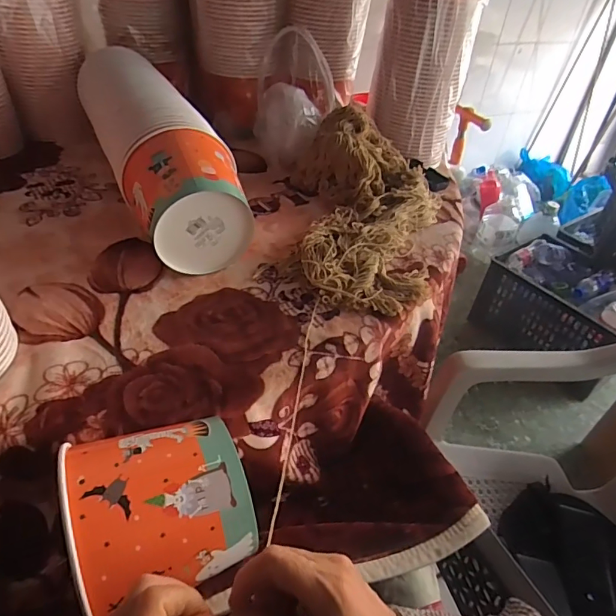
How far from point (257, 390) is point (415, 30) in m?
0.67

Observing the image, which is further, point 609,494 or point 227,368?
point 609,494

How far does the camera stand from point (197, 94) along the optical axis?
104.7cm

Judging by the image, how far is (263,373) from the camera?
502 millimetres

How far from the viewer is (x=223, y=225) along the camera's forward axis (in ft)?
1.95

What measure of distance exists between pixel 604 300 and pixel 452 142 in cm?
75.3

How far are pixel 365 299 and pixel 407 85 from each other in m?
0.47

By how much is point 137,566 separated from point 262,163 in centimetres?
73.3

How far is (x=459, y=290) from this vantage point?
5.802ft

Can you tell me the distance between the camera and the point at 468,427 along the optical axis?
138.1cm

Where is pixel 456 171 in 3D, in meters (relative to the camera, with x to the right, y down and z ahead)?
(0.547, -0.503, 1.674)

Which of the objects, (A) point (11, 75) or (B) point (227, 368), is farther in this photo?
(A) point (11, 75)

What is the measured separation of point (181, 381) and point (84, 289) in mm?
211

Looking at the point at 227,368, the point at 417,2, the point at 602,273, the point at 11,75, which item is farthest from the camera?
the point at 602,273

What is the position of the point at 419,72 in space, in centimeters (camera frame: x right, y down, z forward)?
(19.7, -41.8, 80.4)

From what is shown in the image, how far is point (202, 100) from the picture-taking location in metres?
1.04

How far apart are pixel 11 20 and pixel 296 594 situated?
0.96 meters

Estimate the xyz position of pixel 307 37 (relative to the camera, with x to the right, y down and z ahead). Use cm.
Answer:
(-0.2, -50.1, 84.0)

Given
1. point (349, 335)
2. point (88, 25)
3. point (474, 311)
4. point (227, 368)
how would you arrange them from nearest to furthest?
point (227, 368), point (349, 335), point (88, 25), point (474, 311)

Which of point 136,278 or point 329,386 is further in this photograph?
point 136,278

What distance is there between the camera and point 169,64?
97.0cm

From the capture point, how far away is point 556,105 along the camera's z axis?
7.545 feet

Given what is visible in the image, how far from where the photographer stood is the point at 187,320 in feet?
1.82
